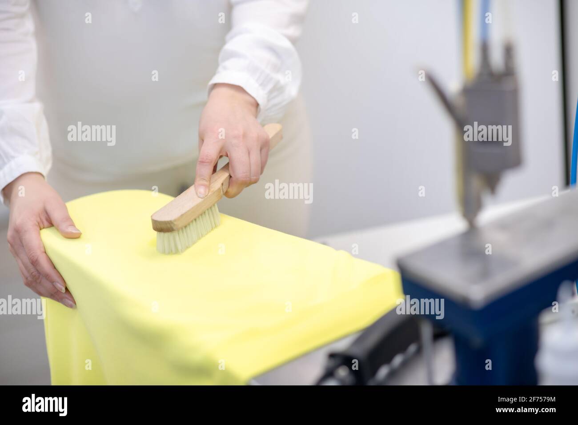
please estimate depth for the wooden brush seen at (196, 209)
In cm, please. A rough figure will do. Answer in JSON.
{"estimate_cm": 107}
